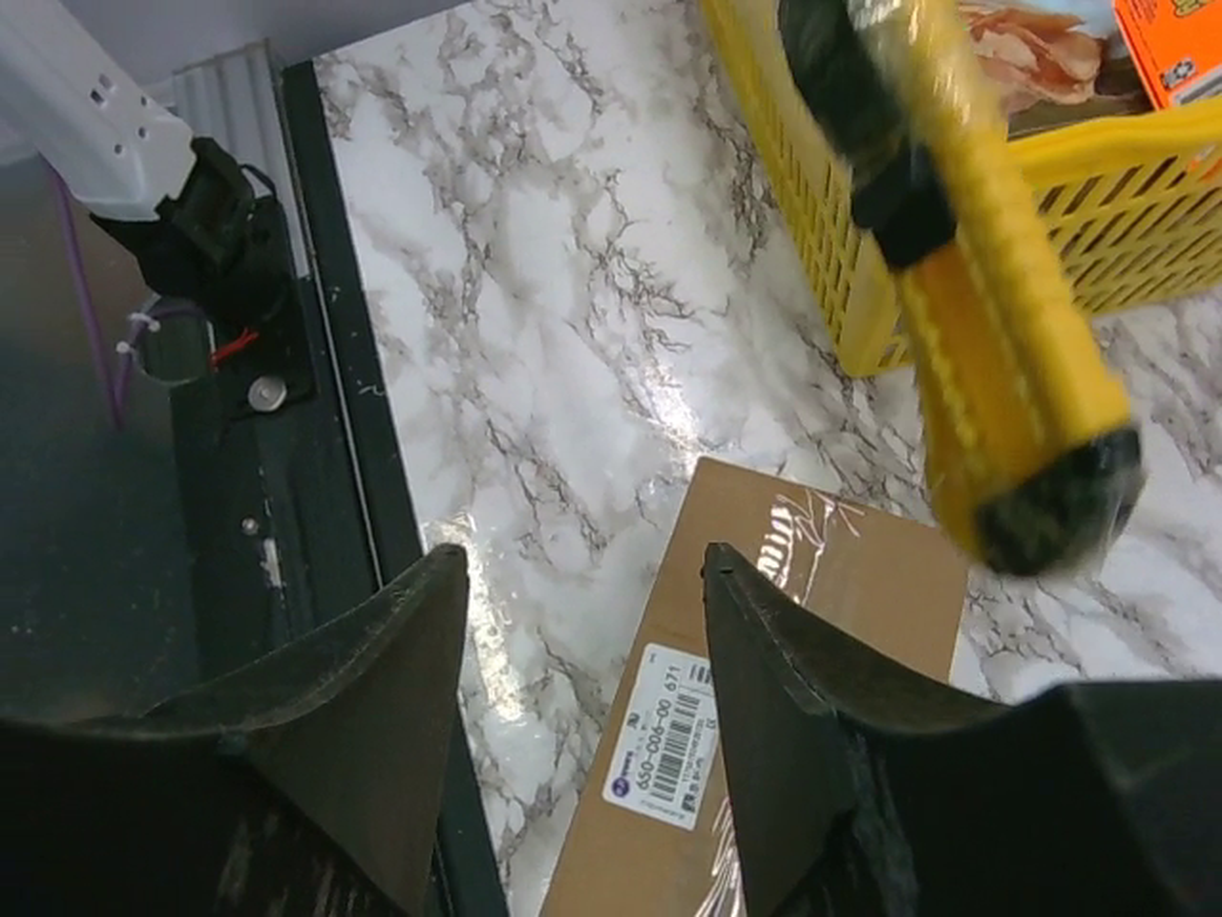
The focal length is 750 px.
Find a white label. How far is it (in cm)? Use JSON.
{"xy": [669, 734], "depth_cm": 35.4}
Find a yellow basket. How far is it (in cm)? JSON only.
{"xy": [1127, 190], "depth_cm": 33.0}
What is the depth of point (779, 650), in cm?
9.1
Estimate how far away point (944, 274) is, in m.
0.09
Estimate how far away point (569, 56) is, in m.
0.65
